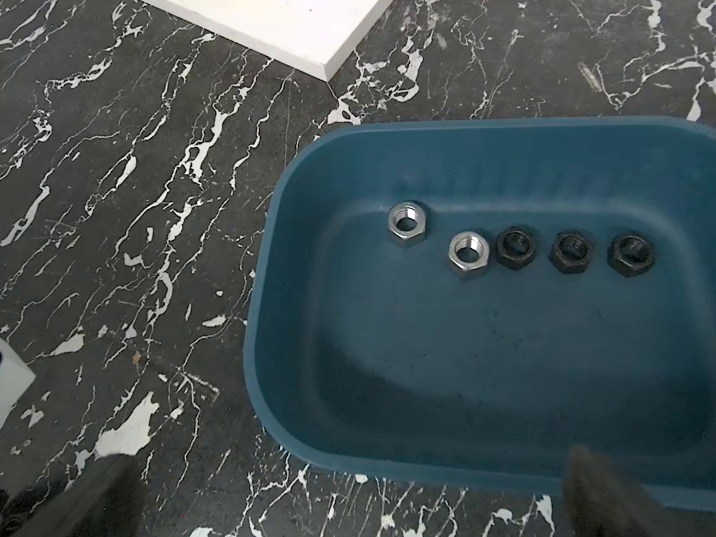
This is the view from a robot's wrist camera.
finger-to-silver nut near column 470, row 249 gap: 20.1 cm
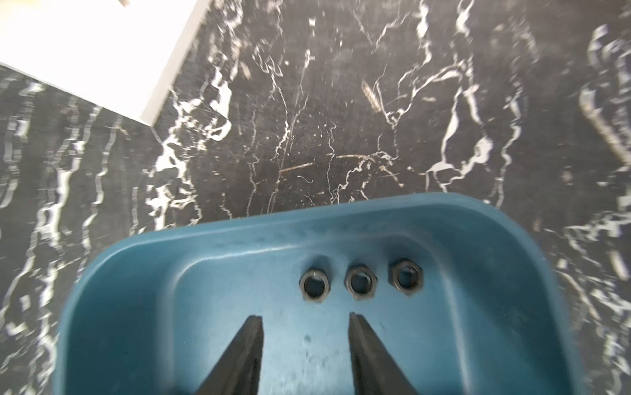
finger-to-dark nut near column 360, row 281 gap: 7.7 cm
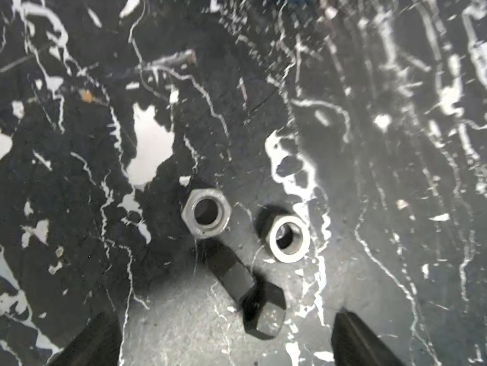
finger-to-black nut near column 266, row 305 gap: 5.4 cm
